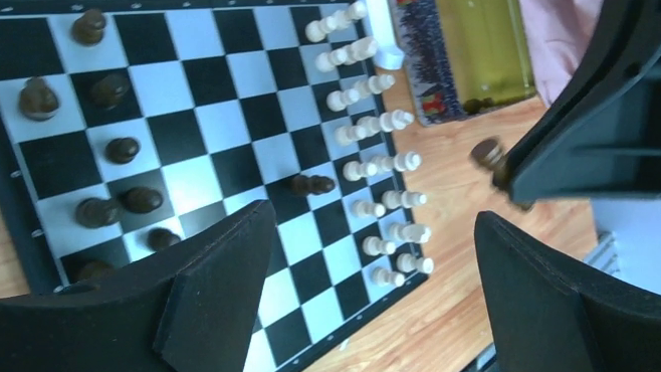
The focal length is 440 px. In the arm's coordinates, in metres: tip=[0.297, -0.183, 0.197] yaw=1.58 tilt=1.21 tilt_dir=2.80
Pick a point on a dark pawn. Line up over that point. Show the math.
Dark pawn: at (36, 101)
Where the gripper would land: (195, 227)
Offset right in the image ≈ -0.092 m
Offset up in the image ≈ 0.053 m
Image right, in the arm's axes = (cos(yaw), sin(yaw)) = (cos(1.58), sin(1.58)) = (-0.009, 1.000)
Image up, in the arm's axes = (-sin(yaw), cos(yaw)) = (-1.000, -0.009)
Move = offset right · image right + offset up · image up = -0.092 · (-0.009, 1.000) + 0.053 · (-1.000, -0.009) = (-0.052, -0.092) m
Goal = tip + move = (0.297, -0.183) + (-0.052, -0.092) = (0.245, -0.275) m
Length of the move = √((-0.052)² + (-0.092)²) = 0.106 m
Lined up already (within 0.02 m)? 0.106 ≥ 0.02, so no
